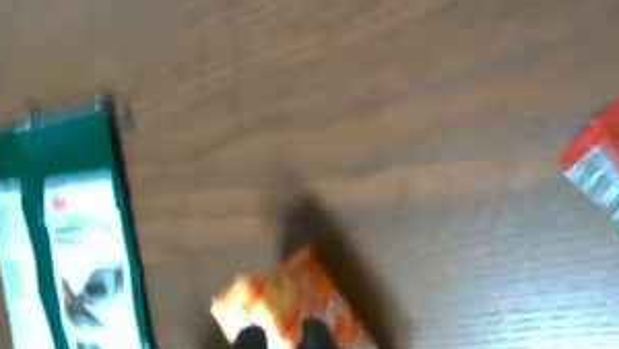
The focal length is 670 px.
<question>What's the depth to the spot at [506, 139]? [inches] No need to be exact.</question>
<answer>Estimated at 10 inches.</answer>
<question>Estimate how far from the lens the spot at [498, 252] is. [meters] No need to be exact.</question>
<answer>The spot at [498, 252] sits about 0.27 meters away.</answer>
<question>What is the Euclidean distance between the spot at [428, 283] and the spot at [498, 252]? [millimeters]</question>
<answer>That's roughly 35 millimeters.</answer>
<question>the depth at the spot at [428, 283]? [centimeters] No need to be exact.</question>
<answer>Roughly 29 centimeters from the viewpoint.</answer>
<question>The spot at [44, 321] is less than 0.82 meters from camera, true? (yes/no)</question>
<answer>Yes</answer>
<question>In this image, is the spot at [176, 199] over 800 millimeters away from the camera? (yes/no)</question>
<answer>No</answer>
